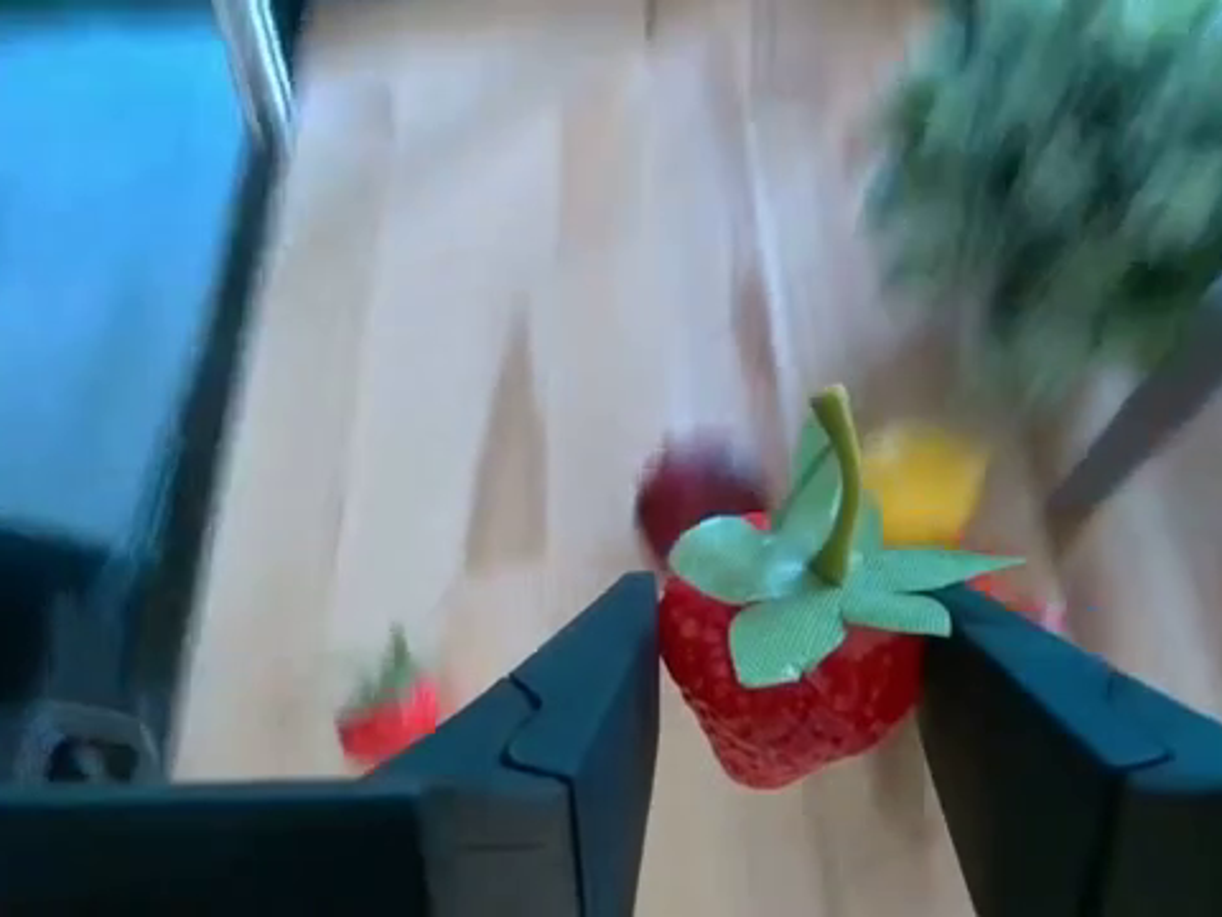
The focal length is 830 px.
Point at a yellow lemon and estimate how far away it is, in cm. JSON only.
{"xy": [922, 462], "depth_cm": 26.8}
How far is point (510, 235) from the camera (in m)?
0.367
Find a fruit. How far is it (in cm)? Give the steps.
Position in the image: (703, 482)
Opposite edges: (637, 521), (747, 457)
Size in the image = √((747 − 637)² + (521 − 457)²) = 127 px
True size ≈ 4.2 cm
Distance = focal length × true size ÷ size in the image = 830 × 4.2 ÷ 127 = 27.4 cm
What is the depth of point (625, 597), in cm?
9.4
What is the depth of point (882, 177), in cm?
27.9
